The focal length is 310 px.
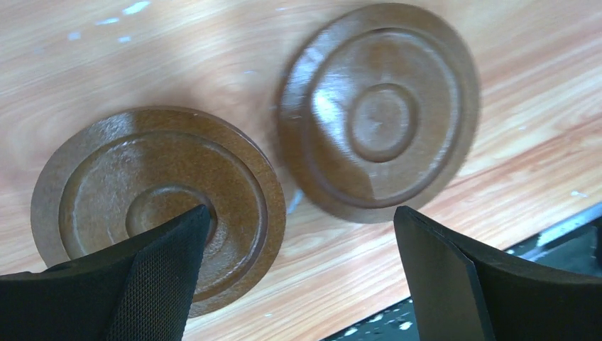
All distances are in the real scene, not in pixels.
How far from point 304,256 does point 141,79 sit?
122mm

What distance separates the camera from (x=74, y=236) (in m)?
0.134

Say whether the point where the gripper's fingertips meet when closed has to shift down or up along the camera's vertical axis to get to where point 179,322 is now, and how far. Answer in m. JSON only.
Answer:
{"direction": "down", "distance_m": 0.035}

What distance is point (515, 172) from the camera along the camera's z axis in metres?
0.196

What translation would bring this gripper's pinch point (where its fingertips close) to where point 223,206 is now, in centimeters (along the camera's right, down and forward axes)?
(-3.8, -0.3, -0.4)

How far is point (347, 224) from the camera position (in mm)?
178

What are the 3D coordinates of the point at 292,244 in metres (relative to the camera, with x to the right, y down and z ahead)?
(-0.008, 0.040, 0.174)

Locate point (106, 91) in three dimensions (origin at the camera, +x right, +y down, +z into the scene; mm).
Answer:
(-85, -35, 129)

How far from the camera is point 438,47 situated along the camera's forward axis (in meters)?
0.157

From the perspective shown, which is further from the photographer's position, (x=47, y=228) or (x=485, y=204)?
(x=485, y=204)

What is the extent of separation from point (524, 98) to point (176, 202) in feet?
0.662

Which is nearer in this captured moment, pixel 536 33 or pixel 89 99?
pixel 89 99

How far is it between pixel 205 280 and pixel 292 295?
0.189 ft

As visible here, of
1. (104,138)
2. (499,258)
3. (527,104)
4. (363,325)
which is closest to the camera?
(499,258)

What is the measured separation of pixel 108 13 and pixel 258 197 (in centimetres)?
9.8

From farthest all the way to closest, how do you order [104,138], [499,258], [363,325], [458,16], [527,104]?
[363,325] → [527,104] → [458,16] → [104,138] → [499,258]

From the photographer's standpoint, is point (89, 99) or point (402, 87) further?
point (402, 87)

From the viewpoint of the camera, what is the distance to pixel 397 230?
5.69 inches

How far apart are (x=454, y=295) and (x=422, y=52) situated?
0.391 feet

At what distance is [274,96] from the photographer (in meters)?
0.145

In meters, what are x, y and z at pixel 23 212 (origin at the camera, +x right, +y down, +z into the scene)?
(-0.127, 0.018, 0.136)

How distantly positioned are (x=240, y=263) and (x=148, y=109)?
0.275 feet

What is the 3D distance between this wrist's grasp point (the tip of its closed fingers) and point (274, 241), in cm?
2.3

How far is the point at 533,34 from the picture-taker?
0.550 ft

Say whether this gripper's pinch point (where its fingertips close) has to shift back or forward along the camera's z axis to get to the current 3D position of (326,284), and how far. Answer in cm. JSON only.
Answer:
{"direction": "forward", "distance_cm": 3.9}

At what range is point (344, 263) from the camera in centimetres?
18.7

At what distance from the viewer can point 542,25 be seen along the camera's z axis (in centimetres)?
16.7
